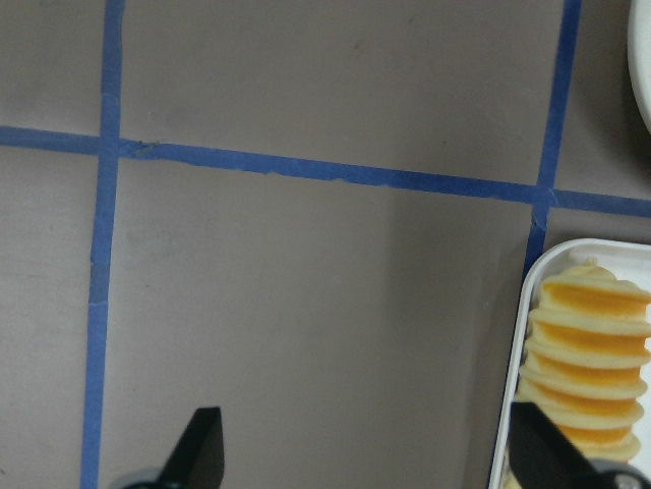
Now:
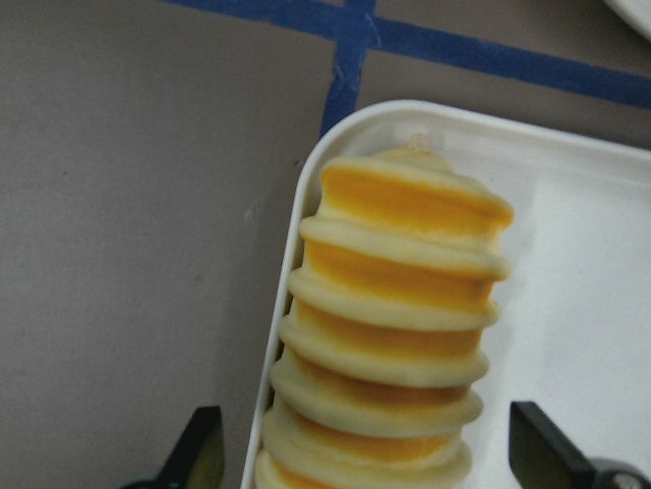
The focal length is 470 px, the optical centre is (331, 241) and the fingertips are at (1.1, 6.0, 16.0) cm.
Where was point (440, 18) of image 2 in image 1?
[591, 187]
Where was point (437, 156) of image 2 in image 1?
[606, 269]
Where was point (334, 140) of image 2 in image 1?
[545, 264]
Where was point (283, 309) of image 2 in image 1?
[519, 361]
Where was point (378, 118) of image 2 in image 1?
[568, 249]
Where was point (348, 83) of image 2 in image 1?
[540, 226]
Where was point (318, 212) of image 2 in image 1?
[543, 306]
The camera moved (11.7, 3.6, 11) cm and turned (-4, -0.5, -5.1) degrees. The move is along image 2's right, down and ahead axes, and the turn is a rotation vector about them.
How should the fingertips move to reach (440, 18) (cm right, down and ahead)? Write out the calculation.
Same point in image 1: (591, 187)
Lens distortion: small
Without the rotation = (591, 187) rotated by (4, 0.5, 5.1) degrees = (604, 177)
Disparity in x = 604 - 440 = 164 px
Pixels from centre = 604 - 331 = 273 px
Depth = (focal length * move right - pixels from centre * move ahead) / disparity = (470 * 11.7 - 273 * 11) / 164 = (5499 - 3003) / 164 = 2496 / 164 = 15.2 cm
Right of the camera = (x - centre x) * depth / focal length = (440 - 331) * 15.2 / 470 = 3.5 cm
Down from the camera = (y - centre y) * depth / focal length = (18 - 241) * 15.2 / 470 = -7.2 cm
From the fingertips = (right, down, depth) - fingertips = (3.5, -7.2, 15.2) - (1.1, 6.0, 16.0) = (2.4, -13.2, -0.8) cm
Is that point where the fingertips would close? no
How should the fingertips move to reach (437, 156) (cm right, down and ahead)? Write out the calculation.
Same point in image 1: (606, 269)
Lens distortion: small
Without the rotation = (606, 269) rotated by (4, 0.5, 5.1) degrees = (608, 261)
Disparity in x = 608 - 437 = 171 px
Pixels from centre = 608 - 331 = 277 px
Depth = (focal length * move right - pixels from centre * move ahead) / disparity = (470 * 11.7 - 277 * 11) / 171 = (5499 - 3047) / 171 = 2452 / 171 = 14.3 cm
Right of the camera = (x - centre x) * depth / focal length = (437 - 331) * 14.3 / 470 = 3.2 cm
Down from the camera = (y - centre y) * depth / focal length = (156 - 241) * 14.3 / 470 = -2.6 cm
From the fingertips = (right, down, depth) - fingertips = (3.2, -2.6, 14.3) - (1.1, 6.0, 16.0) = (2.1, -8.6, -1.7) cm
Is that point where the fingertips would close? no
